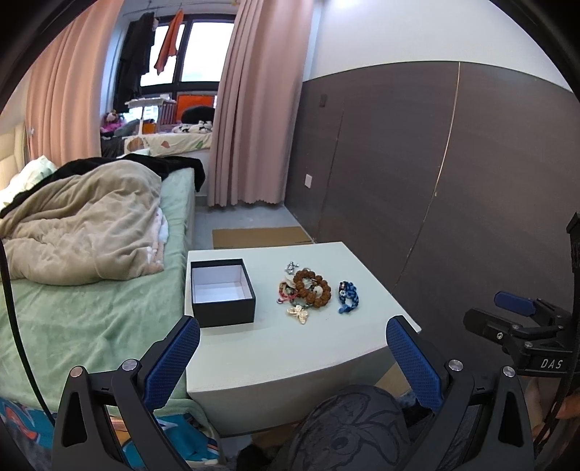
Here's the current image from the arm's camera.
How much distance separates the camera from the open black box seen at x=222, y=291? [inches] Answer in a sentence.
The depth is 16.7 inches.
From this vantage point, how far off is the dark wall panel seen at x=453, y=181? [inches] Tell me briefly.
Maybe 23.2 inches.
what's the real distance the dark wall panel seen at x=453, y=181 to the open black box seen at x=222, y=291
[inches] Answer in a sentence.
It comes to 30.7 inches.
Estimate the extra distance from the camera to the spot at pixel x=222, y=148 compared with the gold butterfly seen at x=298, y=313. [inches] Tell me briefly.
Something like 44.5 inches.
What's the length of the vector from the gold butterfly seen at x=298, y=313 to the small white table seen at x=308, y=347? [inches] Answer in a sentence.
My estimate is 3.0 inches.
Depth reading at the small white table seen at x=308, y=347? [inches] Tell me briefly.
Roughly 13.6 inches.
